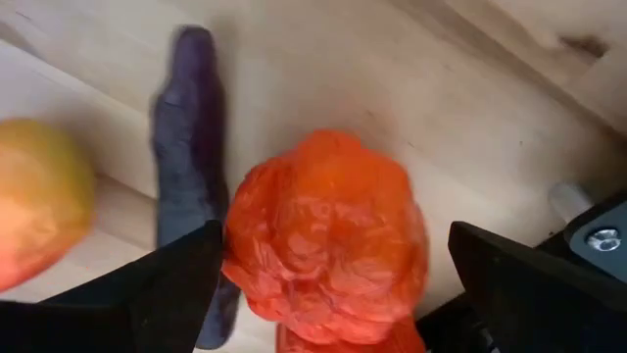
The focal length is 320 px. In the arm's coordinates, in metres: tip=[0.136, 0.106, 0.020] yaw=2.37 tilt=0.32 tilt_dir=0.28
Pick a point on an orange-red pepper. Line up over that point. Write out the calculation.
Orange-red pepper: pixel (328, 235)
Spot straight below the gripper: (342, 234)
Error right in the image: about -0.003 m
Error up in the image: about 0.013 m
Image right, in the arm's axes = (cos(yaw), sin(yaw)) = (cos(2.37), sin(2.37)) = (-0.717, 0.697)
Image up, in the arm's axes = (-sin(yaw), cos(yaw)) = (-0.697, -0.717)
Move = error right * image right + error up * image up = -0.003 * (-0.717, 0.697) + 0.013 * (-0.697, -0.717) = (-0.007, -0.011) m
Goal = tip + move = (0.136, 0.106) + (-0.007, -0.011) = (0.129, 0.095) m
Distance to move = sqrt((-0.007)^2 + (-0.011)^2) = 0.013 m
Lined up before moving (within 0.02 m)? 0.013 < 0.02, so yes
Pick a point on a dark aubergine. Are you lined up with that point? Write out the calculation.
Dark aubergine: pixel (191, 158)
Spot straight below the gripper: (342, 234)
Error right in the image: about -0.058 m
Error up in the image: about 0.017 m
Image right, in the arm's axes = (cos(yaw), sin(yaw)) = (cos(2.37), sin(2.37)) = (-0.717, 0.697)
Image up, in the arm's axes = (-sin(yaw), cos(yaw)) = (-0.697, -0.717)
Move = error right * image right + error up * image up = -0.058 * (-0.717, 0.697) + 0.017 * (-0.697, -0.717) = (0.030, -0.053) m
Goal = tip + move = (0.136, 0.106) + (0.030, -0.053) = (0.166, 0.053) m
Distance to move = sqrt(0.030^2 + (-0.053)^2) = 0.061 m
Lined up (within 0.02 m)? 0.061 >= 0.02, so no
